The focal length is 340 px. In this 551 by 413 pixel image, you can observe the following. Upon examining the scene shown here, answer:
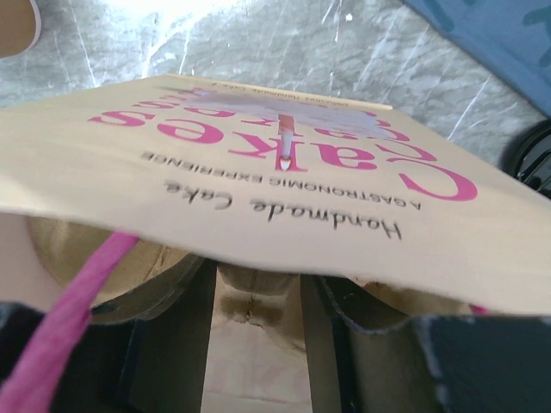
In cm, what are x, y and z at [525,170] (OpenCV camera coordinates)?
(23.4, -3.5, 31.0)

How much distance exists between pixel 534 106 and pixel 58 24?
0.433 metres

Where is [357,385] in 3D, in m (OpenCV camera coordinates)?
(0.015, 0.032, 0.060)

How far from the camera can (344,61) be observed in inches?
11.72

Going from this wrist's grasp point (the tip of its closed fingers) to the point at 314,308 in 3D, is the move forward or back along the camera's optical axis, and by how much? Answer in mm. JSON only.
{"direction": "back", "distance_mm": 48}

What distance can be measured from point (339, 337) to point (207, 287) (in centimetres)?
6.5

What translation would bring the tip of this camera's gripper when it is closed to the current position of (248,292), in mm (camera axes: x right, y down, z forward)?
(-6, 20, 3)

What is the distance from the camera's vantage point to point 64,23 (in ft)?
0.934

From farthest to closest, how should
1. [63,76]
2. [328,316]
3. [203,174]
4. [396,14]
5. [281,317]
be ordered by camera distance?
[63,76] → [396,14] → [281,317] → [203,174] → [328,316]

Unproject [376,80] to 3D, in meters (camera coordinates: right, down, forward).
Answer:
(0.093, -0.117, 0.304)

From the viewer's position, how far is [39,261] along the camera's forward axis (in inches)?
6.30

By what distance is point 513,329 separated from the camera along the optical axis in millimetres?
32

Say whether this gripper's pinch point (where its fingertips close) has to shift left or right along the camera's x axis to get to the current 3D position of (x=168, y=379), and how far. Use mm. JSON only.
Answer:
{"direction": "left", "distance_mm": 19}

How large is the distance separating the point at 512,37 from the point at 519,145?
0.095 m

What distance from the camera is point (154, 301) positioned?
81mm

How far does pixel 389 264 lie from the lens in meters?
0.073

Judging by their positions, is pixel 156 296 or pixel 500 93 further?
pixel 500 93

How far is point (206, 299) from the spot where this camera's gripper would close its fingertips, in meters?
0.040

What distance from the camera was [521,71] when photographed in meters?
0.298

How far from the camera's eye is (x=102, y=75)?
302 millimetres

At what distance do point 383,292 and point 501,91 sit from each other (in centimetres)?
25.6

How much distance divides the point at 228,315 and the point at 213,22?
0.807 ft

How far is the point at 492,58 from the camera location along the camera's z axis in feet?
0.961

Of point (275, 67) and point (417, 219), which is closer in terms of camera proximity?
point (417, 219)

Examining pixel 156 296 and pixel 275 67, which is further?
pixel 275 67

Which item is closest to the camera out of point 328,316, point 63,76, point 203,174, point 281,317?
point 328,316
